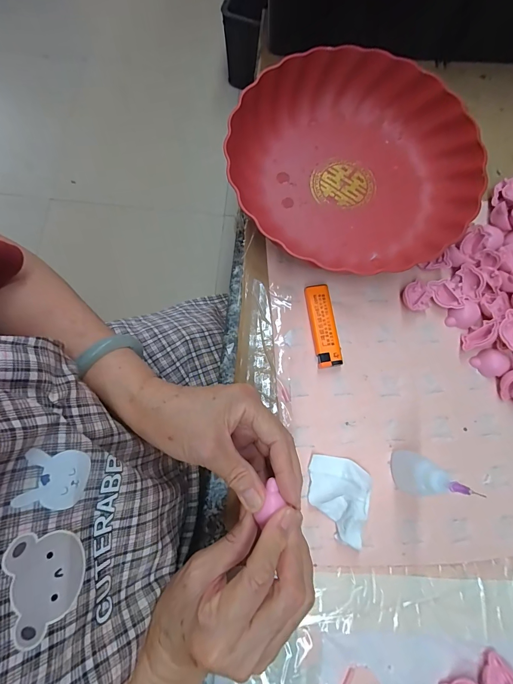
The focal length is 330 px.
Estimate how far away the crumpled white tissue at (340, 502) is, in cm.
28.8
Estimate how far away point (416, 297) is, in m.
0.330
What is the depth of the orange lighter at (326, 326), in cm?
32.6
